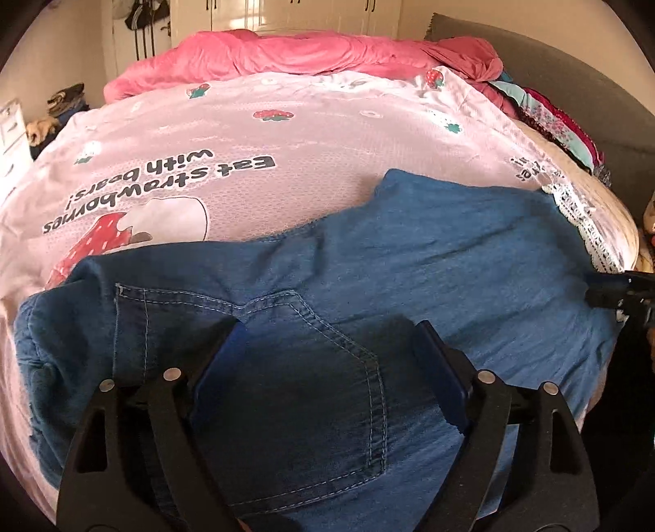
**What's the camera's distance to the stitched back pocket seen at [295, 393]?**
9.0cm

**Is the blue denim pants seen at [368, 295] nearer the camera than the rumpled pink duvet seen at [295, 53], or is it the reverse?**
the blue denim pants

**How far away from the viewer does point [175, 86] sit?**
47.8cm

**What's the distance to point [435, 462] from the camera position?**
7.1cm

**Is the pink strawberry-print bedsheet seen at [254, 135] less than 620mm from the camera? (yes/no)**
yes

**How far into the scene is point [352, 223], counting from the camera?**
14.5cm

